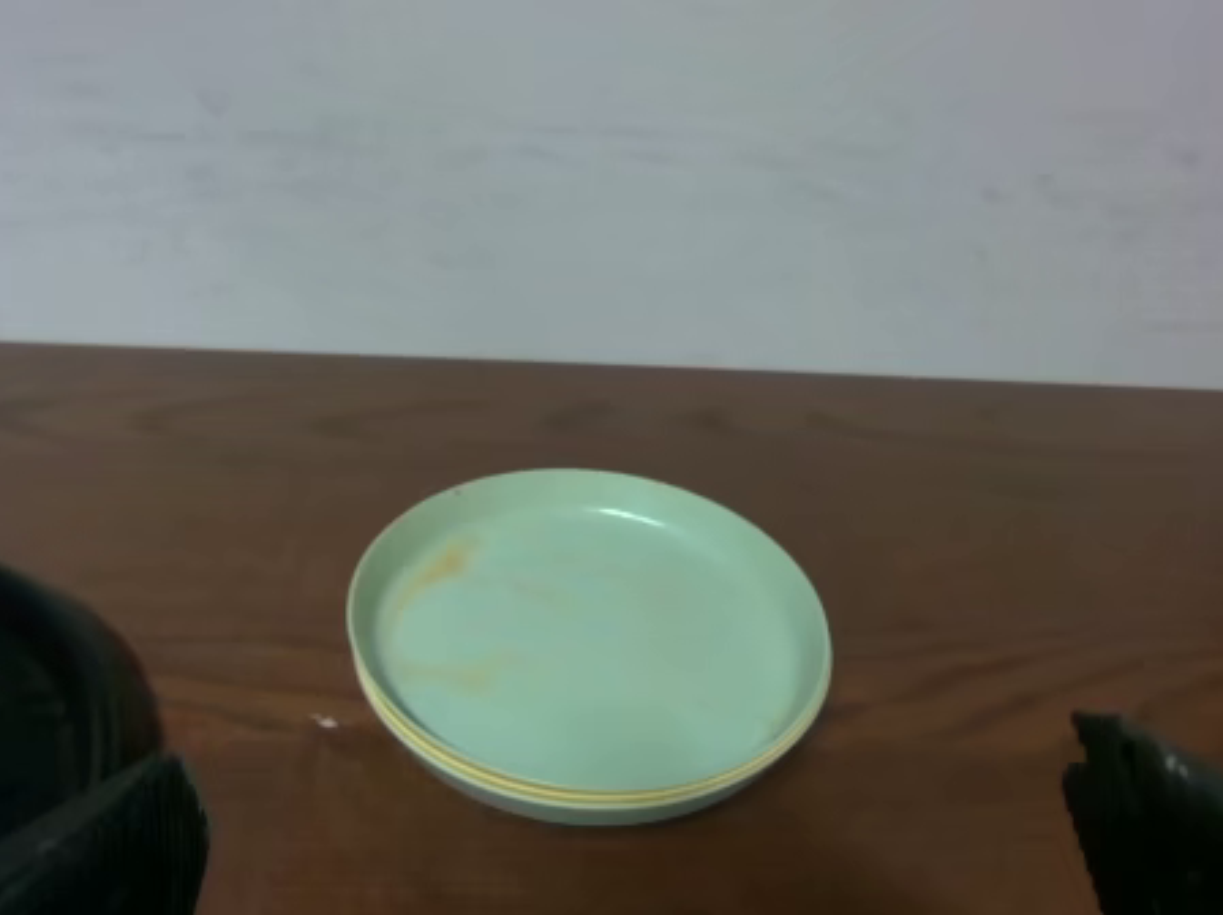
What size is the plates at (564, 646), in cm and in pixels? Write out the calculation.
Physical size ≈ 17.9 cm
Edges: (352, 646), (832, 646)
Apparent size = 832 - 352 = 480 px
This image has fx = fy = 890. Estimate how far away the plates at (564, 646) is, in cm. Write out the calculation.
Depth = focal length × physical size / apparent size = 890 × 17.9 / 480 = 33.2 cm
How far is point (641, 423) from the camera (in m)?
0.527
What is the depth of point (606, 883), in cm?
26.7
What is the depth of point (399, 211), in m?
0.546
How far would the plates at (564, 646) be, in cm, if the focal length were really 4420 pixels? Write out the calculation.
Depth = focal length × physical size / apparent size = 4420 × 17.9 / 480 = 164.8 cm
